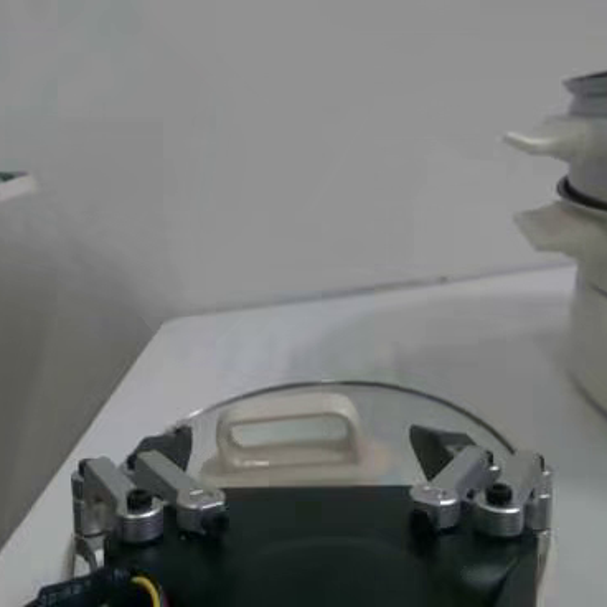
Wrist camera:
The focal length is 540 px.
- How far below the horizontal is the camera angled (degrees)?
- about 20 deg
